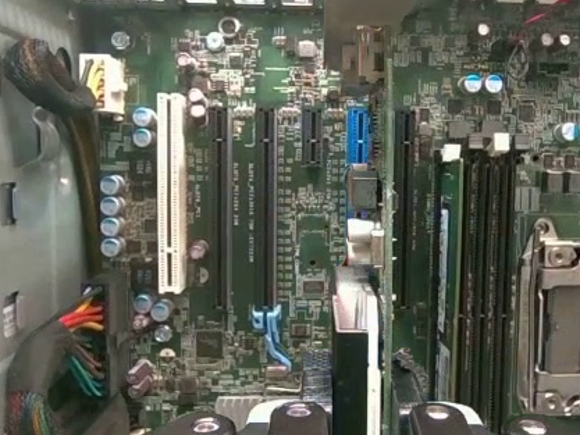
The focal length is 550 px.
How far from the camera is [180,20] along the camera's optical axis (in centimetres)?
24.4

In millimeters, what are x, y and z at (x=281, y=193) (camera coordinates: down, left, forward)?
(-11, 3, 250)

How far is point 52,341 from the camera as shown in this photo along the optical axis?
201 mm

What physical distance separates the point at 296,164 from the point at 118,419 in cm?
12.9

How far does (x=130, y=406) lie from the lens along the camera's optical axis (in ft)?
0.851

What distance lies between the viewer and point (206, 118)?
24.3 centimetres

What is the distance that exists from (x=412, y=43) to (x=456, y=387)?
0.523 feet

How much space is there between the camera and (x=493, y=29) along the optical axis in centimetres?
23.8

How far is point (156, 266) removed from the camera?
25.2cm

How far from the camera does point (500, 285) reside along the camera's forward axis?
24.7 cm

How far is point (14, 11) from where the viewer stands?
0.192 metres

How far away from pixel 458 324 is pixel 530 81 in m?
0.117

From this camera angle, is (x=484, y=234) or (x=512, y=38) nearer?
(x=512, y=38)

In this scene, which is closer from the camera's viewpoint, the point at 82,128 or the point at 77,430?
the point at 77,430

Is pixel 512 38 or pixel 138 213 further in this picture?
pixel 138 213

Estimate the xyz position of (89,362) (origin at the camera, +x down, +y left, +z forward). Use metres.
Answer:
(0.058, 0.080, 0.227)

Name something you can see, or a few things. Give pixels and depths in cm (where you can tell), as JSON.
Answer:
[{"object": "gpu", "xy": [355, 407]}, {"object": "motherboard", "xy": [291, 235], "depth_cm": 25.1}]

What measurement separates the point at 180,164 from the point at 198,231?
3.2 centimetres
